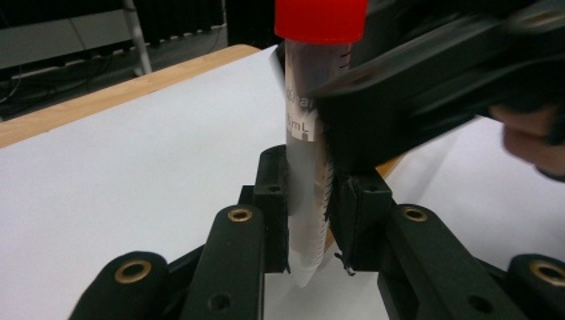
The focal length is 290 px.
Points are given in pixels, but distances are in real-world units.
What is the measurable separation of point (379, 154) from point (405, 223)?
31mm

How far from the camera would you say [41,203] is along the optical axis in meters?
0.25

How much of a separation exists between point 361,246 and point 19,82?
2234mm

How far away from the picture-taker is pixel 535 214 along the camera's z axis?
270 millimetres

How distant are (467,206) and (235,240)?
0.28 meters

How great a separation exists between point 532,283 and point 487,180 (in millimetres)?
299

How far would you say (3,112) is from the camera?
1427 mm

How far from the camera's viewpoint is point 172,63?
1.96m

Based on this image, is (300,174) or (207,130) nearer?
(300,174)

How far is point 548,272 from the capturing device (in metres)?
0.06

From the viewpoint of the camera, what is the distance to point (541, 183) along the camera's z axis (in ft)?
0.99

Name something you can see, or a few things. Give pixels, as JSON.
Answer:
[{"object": "red screw cap", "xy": [320, 22]}]

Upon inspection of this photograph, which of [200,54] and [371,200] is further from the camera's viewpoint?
[200,54]

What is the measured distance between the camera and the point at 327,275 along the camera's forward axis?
8.45 inches

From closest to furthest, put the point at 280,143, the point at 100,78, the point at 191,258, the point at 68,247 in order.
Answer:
1. the point at 191,258
2. the point at 68,247
3. the point at 280,143
4. the point at 100,78

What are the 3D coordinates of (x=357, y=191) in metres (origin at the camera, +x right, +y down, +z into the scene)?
(0.019, 0.008, 0.074)

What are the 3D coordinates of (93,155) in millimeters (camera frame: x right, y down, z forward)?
(-199, -6, 302)

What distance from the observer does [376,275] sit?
0.711ft
